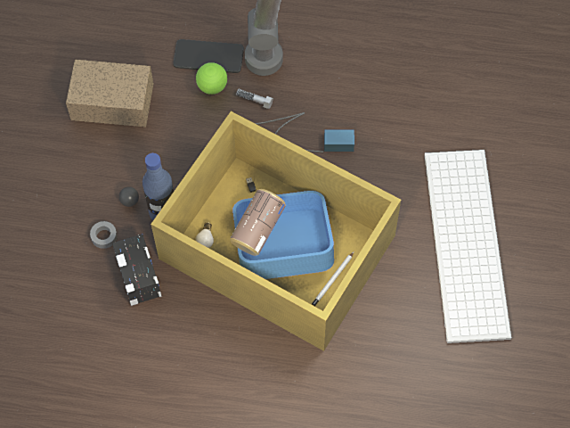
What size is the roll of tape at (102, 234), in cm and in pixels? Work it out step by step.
Real size ≈ 5.2 cm
Opposite edges: (91, 238), (115, 231)
Size in the image = √((115 - 91)² + (238 - 231)²) = 25 px
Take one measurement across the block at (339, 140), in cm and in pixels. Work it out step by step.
Real size ≈ 6.3 cm
Opposite edges: (324, 140), (354, 140)
Size in the image = 354 - 324 = 30 px
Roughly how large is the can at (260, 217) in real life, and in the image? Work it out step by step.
Real size ≈ 13.0 cm
Opposite edges: (242, 250), (274, 193)
Size in the image = √((274 - 242)² + (250 - 193)²) = 65 px
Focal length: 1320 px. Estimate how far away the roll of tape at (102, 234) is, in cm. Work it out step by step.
Distance = focal length × real size / size in the image = 1320 × 5.2 / 25 = 274.6 cm
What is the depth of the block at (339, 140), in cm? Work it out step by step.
Distance = focal length × real size / size in the image = 1320 × 6.3 / 30 = 277.2 cm
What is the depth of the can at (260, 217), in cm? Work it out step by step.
Distance = focal length × real size / size in the image = 1320 × 13.0 / 65 = 264.0 cm
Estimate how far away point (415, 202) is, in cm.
282.9
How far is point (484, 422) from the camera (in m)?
2.617
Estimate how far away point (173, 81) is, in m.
2.964
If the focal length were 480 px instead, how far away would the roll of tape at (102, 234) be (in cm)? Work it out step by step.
Distance = focal length × real size / size in the image = 480 × 5.2 / 25 = 99.8 cm
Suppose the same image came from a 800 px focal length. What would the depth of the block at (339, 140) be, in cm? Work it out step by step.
Distance = focal length × real size / size in the image = 800 × 6.3 / 30 = 168.0 cm
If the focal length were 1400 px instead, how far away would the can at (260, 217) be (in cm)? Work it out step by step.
Distance = focal length × real size / size in the image = 1400 × 13.0 / 65 = 280.0 cm
